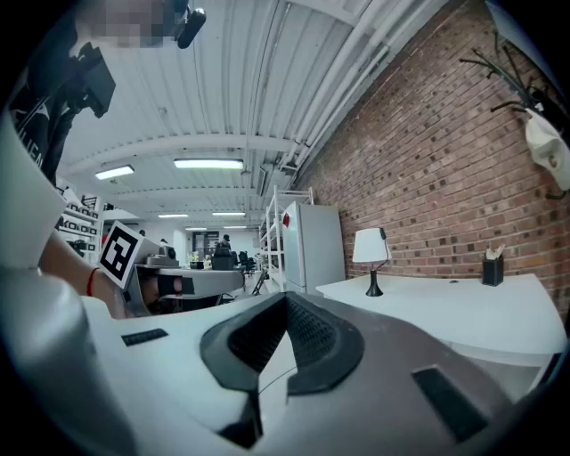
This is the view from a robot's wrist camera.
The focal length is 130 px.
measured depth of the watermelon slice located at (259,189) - no watermelon slice in view
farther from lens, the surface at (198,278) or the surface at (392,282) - the surface at (392,282)
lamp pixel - (372,258)
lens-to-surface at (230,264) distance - 8.5 feet
